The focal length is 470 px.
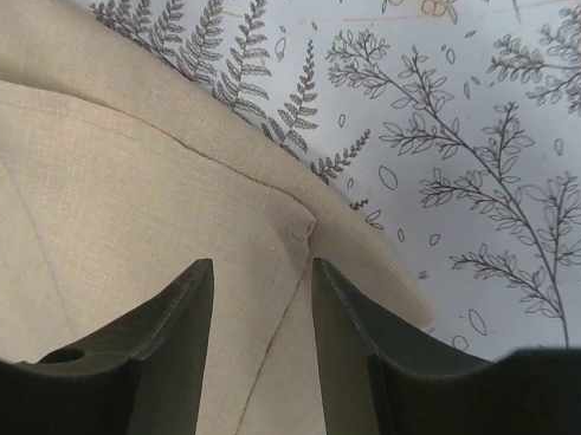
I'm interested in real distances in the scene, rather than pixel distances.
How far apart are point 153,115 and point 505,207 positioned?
0.150m

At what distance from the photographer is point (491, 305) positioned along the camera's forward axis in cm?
18.4

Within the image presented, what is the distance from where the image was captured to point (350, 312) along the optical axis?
98 mm

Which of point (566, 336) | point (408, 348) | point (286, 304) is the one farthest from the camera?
point (286, 304)

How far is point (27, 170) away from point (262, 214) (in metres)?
0.119

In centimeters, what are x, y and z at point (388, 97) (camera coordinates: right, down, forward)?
(3.8, -4.7, 18.2)

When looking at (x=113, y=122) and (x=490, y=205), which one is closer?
(x=490, y=205)

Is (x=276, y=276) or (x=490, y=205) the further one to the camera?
(x=276, y=276)

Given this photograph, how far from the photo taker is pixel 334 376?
3.93 inches

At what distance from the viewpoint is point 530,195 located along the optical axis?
0.570ft

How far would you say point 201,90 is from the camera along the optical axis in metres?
0.199

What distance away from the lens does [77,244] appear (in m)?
0.226

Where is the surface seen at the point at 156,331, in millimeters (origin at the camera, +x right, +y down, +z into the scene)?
(-25, 21, 86)

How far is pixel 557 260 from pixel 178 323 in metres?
0.146

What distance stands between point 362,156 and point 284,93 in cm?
4.2

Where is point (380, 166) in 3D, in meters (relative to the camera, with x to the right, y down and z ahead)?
(0.036, -0.021, 0.188)

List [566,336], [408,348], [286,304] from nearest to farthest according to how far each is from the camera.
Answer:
[408,348] < [566,336] < [286,304]

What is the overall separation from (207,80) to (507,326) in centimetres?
15.9

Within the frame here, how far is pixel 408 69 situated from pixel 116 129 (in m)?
0.130

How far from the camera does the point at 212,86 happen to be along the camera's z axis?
20.3 centimetres

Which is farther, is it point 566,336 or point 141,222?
point 141,222

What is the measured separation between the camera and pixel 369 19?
180mm

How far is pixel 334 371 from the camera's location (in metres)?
0.100
